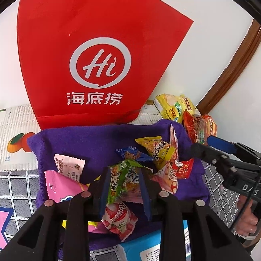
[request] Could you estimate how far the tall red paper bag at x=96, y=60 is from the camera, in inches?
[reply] Maybe 5.4in.
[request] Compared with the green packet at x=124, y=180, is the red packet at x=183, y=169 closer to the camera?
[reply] no
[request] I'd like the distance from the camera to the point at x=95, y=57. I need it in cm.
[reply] 13.2cm or so.
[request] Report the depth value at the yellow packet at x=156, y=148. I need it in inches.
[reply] The yellow packet at x=156, y=148 sits about 9.4in away.
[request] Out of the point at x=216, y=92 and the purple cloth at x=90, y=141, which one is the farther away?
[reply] That would be the point at x=216, y=92.
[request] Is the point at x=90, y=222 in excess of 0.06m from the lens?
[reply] yes
